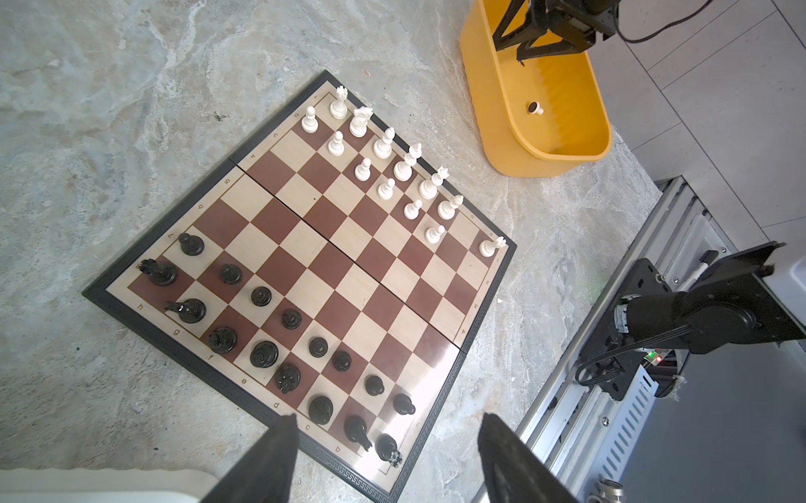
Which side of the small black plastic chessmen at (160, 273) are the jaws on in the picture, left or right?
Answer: right
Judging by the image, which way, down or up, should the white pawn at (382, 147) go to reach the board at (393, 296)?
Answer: down
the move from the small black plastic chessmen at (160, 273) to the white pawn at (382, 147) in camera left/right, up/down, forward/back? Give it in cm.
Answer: right 16 cm; up 12 cm; forward 9 cm
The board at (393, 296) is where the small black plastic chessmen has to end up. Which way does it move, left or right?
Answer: right
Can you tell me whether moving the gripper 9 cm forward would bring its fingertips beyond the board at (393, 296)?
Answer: no
